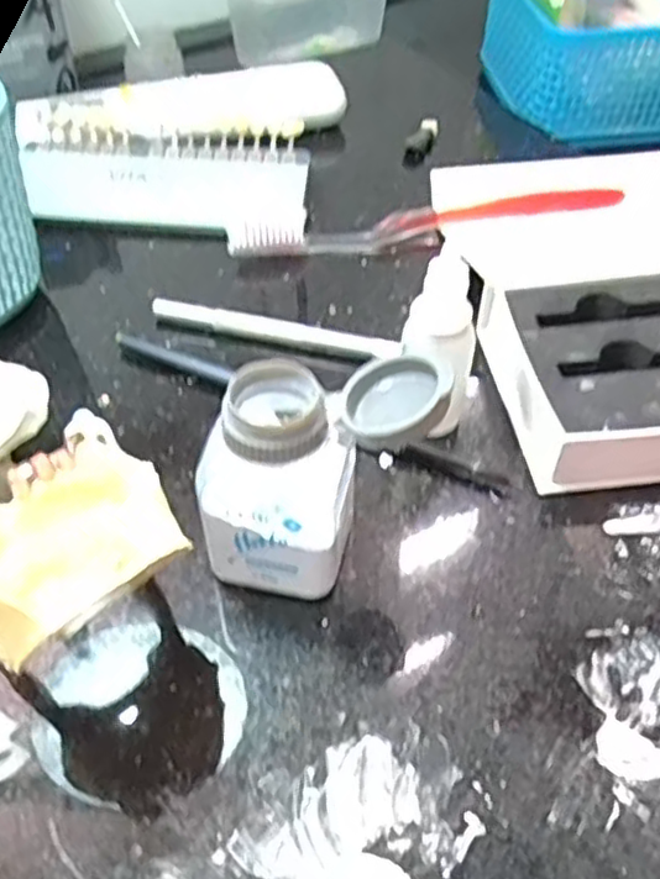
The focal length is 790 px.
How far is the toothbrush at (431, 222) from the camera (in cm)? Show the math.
Opposite edges: (231, 257), (623, 192)
Actual span across the view ≈ 18.6 cm
Span in the image = √((623 - 231)² + (257 - 192)²) = 397 px
Depth = focal length × actual span / span in the image = 790 × 18.6 / 397 = 37.0 cm
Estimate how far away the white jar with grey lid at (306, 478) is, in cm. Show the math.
Opposite edges: (405, 354), (252, 589)
Actual span across the view ≈ 8.3 cm
Span in the image = √((405 - 252)² + (589 - 354)²) = 280 px
Depth = focal length × actual span / span in the image = 790 × 8.3 / 280 = 23.4 cm
